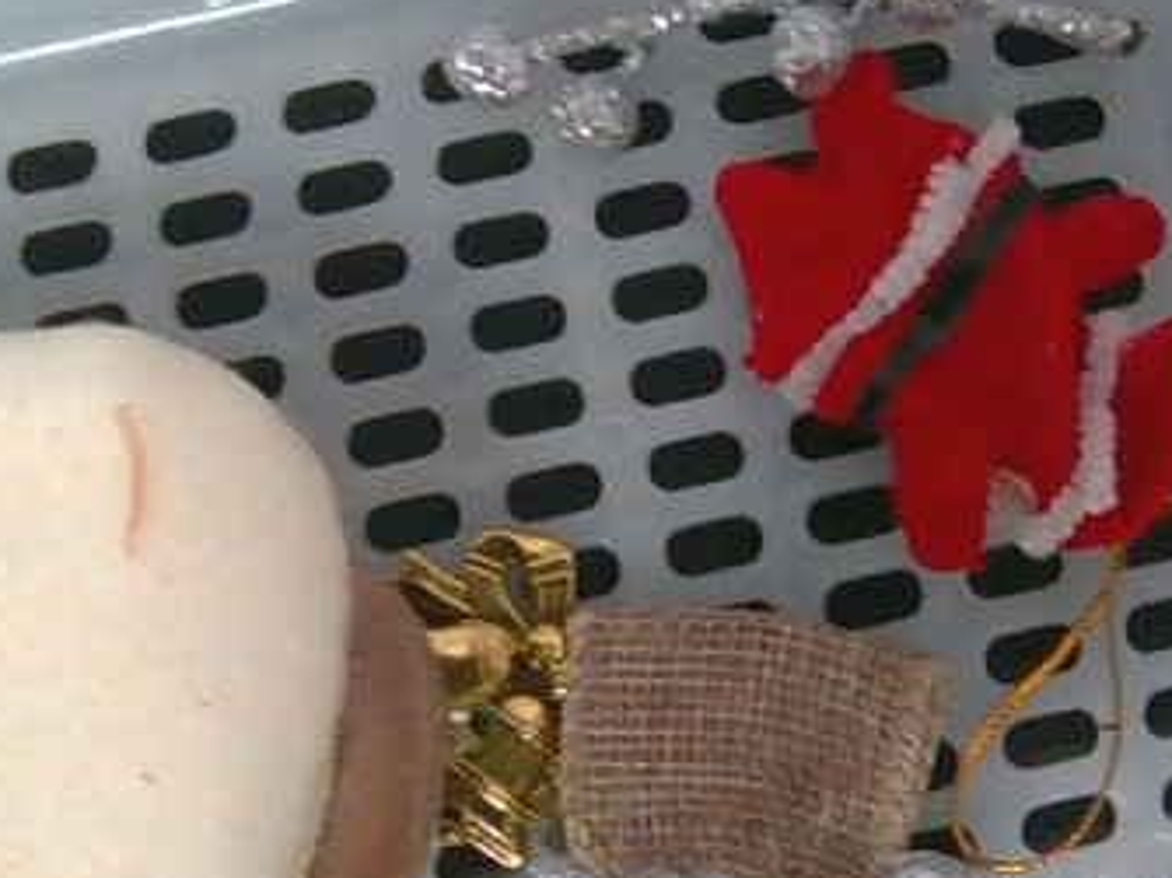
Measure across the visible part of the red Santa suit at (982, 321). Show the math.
Actual span ≈ 5.5 cm
Opposite edges: (812, 126), (1157, 522)
Span in pixels = √((1157 − 812)² + (522 − 126)²) = 525 px
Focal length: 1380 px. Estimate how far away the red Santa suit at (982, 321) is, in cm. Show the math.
Distance from the camera = focal length × actual span ÷ span in pixels = 1380 × 5.5 ÷ 525 = 14.5 cm
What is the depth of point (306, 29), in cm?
15.1
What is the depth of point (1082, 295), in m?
0.143
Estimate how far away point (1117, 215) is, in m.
0.143
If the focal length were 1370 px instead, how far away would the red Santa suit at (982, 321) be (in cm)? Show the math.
Distance from the camera = focal length × actual span ÷ span in pixels = 1370 × 5.5 ÷ 525 = 14.4 cm
